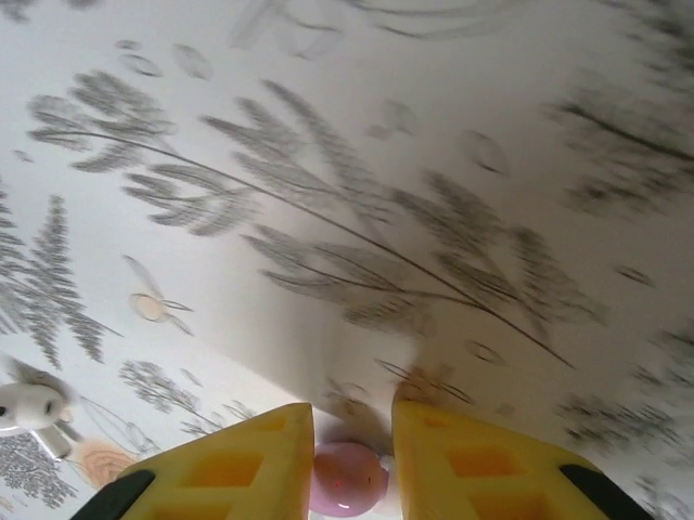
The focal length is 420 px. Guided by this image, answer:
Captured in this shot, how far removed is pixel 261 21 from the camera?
6.1 cm

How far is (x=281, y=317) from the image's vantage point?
0.088 metres

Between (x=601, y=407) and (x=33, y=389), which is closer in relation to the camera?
(x=601, y=407)

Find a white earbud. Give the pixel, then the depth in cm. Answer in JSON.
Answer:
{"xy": [27, 405], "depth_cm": 12.4}

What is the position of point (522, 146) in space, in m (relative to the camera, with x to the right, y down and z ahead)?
(0.024, -0.016, 0.059)

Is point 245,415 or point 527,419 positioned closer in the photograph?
point 527,419

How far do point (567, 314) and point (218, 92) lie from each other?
0.068 metres

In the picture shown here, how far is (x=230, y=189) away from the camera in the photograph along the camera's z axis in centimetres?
7.7

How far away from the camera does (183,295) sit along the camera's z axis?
0.094 meters

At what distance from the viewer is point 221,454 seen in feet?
0.231

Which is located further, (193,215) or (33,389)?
(33,389)

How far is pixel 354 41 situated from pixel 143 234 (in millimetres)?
59

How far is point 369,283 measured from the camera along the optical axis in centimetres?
7.8

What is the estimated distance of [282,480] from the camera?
6.1 cm

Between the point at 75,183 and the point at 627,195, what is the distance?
0.100 metres

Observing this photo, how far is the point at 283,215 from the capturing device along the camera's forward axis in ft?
0.249

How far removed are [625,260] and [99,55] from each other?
9.1 centimetres

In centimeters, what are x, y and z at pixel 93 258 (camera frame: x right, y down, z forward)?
(-5.9, 0.0, 9.6)
